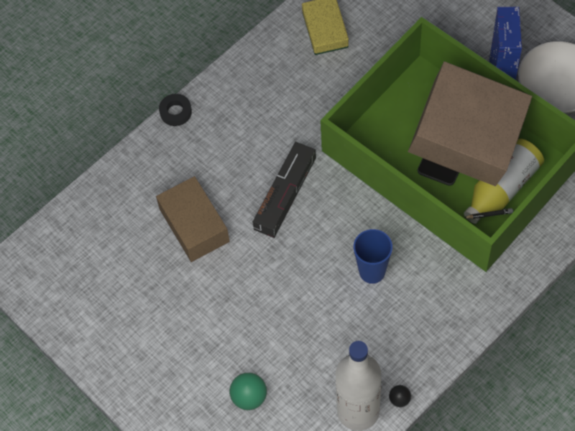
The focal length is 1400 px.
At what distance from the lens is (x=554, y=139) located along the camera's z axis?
2.666 metres

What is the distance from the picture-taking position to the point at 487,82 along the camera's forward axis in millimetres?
2569

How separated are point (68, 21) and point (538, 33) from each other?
1.346 meters

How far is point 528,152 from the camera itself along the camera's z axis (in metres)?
2.613

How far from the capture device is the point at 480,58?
2.651 m

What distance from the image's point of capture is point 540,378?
313.1 cm

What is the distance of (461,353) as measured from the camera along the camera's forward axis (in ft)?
8.259

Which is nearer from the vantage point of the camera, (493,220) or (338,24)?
(493,220)

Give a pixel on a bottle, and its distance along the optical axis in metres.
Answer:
[358, 388], 2.284 metres

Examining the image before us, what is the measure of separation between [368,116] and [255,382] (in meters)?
0.608

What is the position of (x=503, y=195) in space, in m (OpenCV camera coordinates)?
(0.399, -0.038, 2.586)

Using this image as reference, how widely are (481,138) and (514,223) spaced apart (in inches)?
6.47

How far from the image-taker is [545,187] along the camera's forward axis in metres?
2.549

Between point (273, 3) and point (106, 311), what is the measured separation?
1295 millimetres

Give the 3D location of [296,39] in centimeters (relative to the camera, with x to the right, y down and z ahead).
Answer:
(1.8, -35.6, 283.1)

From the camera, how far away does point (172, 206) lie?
8.556ft

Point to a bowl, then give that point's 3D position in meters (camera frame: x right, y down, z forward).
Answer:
[551,74], at (0.522, -0.279, 2.763)

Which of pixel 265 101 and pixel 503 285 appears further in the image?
pixel 265 101

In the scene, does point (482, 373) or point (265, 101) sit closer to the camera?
point (265, 101)
